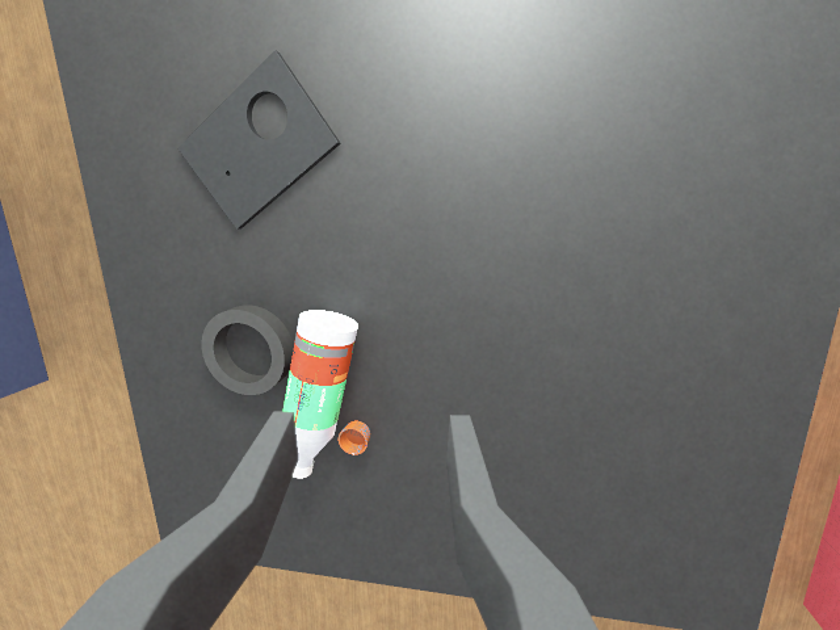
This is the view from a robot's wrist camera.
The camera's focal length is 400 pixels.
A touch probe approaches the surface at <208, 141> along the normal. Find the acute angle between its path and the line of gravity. 0 degrees.
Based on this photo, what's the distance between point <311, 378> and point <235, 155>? 10.0 inches.
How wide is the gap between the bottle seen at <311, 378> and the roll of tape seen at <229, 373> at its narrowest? 0.6 inches.
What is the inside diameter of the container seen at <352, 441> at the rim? 1.3 inches.
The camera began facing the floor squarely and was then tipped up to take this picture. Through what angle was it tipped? 18 degrees.
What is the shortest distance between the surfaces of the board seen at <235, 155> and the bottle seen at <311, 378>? 4.8 inches.
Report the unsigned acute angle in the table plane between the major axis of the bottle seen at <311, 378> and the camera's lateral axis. 75 degrees.
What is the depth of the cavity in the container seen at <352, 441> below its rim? 0.7 inches.
